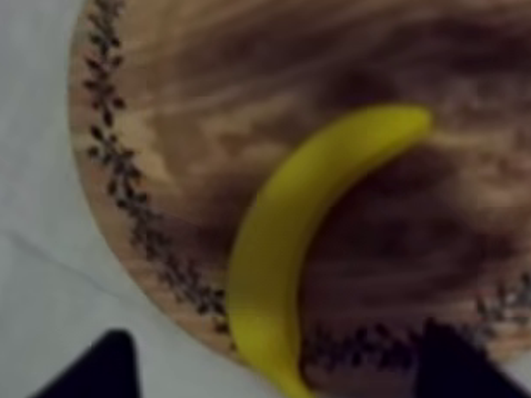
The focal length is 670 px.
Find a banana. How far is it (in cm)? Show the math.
Location: (309, 230)
Edge pixels: (254, 369), (365, 108)
Apparent span = sqrt((365 - 254)^2 + (369 - 108)^2) = 284 px
Actual span ≈ 12.4 cm
Distance from the camera = focal length * actual span / apparent span = 670 * 12.4 / 284 = 29.3 cm
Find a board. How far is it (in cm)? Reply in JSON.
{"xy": [397, 49], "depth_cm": 30.9}
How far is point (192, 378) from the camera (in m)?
0.335
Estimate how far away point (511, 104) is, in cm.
29.9
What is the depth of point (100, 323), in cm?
34.4
